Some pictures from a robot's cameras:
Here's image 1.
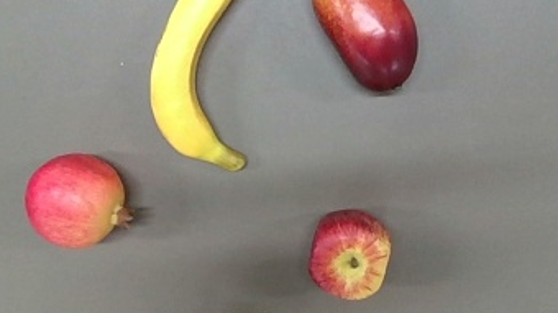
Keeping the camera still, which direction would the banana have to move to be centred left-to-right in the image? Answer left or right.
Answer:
Right
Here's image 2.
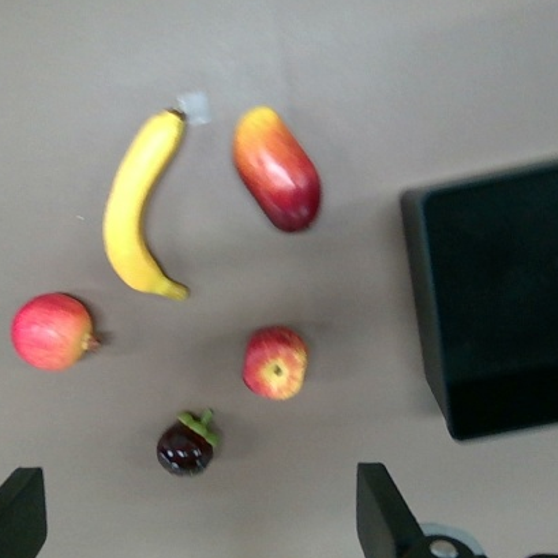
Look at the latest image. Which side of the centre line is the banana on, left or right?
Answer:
Left
